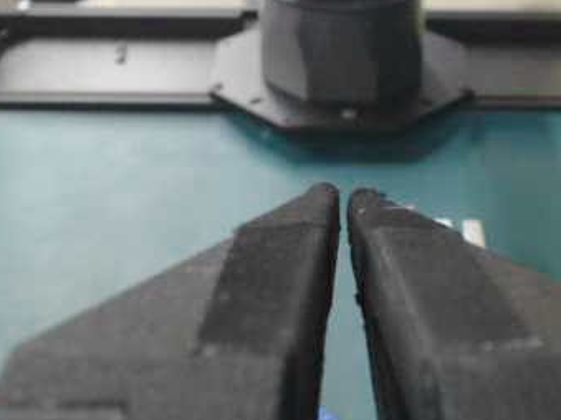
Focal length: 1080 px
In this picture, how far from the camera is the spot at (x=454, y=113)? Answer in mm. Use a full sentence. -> The distance between the lens and the spot at (x=454, y=113) is 803 millimetres.
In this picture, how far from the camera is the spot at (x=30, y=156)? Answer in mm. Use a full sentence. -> The distance between the lens and the spot at (x=30, y=156) is 768 millimetres.
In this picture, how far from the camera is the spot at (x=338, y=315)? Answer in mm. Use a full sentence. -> The distance between the lens and the spot at (x=338, y=315) is 588 millimetres.
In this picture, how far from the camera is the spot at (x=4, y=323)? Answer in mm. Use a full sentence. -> The distance between the lens and the spot at (x=4, y=323) is 606 millimetres.
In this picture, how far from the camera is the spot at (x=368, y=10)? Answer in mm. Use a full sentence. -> The distance between the lens and the spot at (x=368, y=10) is 734 millimetres.
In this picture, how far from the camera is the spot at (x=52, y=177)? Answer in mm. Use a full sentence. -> The distance between the lens and the spot at (x=52, y=177) is 741 millimetres.
